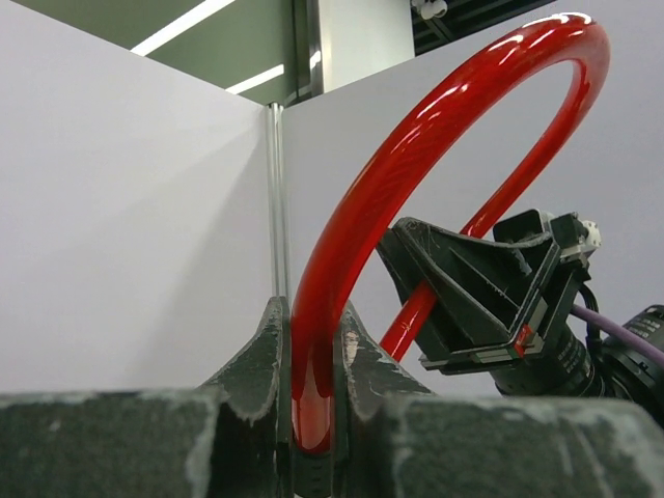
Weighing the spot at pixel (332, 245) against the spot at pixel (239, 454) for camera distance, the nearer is the spot at pixel (239, 454).
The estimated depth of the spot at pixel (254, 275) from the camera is 928 millimetres.
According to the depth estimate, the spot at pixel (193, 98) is 835 millimetres from the camera.
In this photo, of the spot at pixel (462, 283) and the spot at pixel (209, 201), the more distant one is the spot at pixel (209, 201).
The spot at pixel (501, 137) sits 743 millimetres from the camera.
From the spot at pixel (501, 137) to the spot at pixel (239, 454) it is 789 millimetres.
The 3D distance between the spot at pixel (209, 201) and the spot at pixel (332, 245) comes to 774 millimetres.
